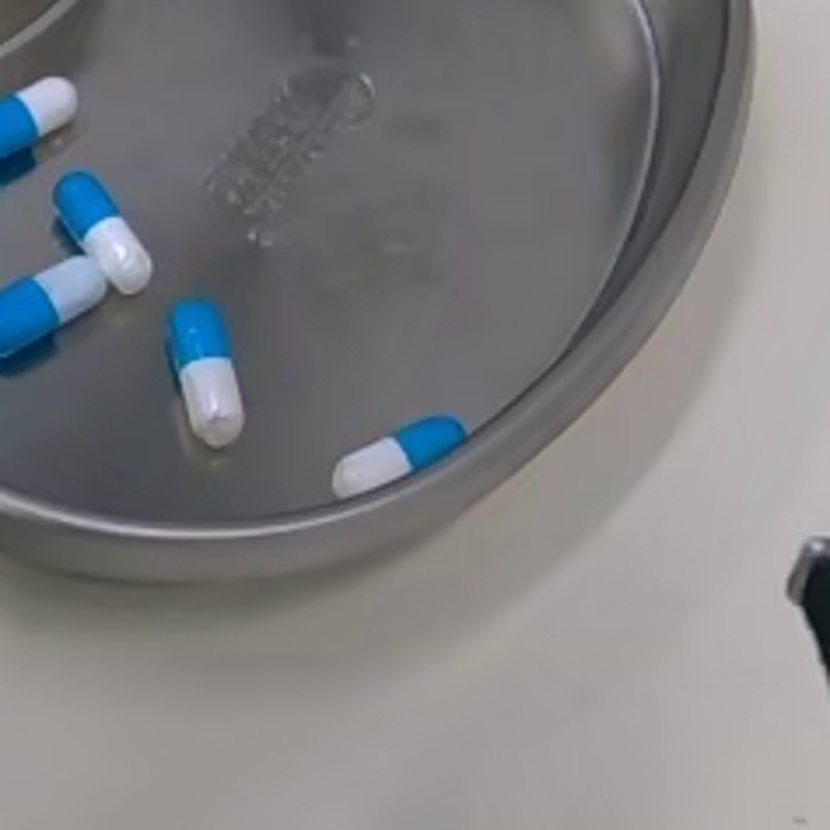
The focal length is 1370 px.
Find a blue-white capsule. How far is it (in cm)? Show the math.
Location: (96, 222)
Opposite edges: (64, 176), (140, 290)
Size in the image = √((140 - 64)² + (290 - 176)²) = 137 px
True size ≈ 2.0 cm
Depth = focal length × true size / size in the image = 1370 × 2.0 / 137 = 20.0 cm
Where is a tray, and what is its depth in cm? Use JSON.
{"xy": [390, 1], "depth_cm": 22.7}
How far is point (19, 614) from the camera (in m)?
0.171
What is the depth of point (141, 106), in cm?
21.1
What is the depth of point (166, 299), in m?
0.196
